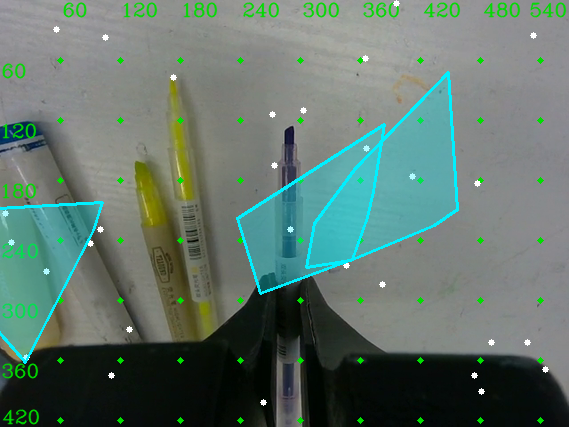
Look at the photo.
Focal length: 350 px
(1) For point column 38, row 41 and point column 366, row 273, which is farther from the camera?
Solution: point column 366, row 273
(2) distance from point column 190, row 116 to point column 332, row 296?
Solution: ~4.1 inches
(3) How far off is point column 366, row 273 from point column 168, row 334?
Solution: ~4.0 inches
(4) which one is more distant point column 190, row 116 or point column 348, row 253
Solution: point column 348, row 253
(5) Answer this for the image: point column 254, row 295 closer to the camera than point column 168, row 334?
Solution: yes
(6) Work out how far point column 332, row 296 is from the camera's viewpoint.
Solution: ~6.8 inches
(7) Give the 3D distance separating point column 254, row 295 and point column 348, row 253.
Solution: ~2.5 inches
